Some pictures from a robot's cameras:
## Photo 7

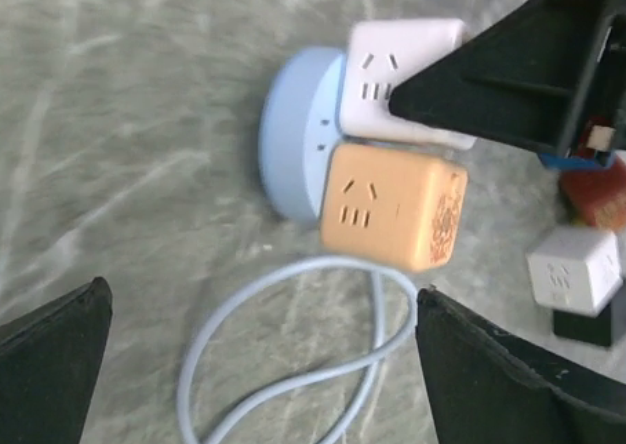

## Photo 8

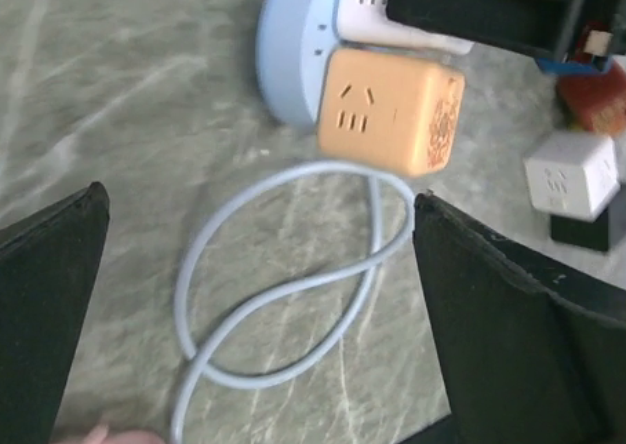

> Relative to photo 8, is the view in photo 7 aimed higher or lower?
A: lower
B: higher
B
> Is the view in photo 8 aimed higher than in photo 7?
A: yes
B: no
B
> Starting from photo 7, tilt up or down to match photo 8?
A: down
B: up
A
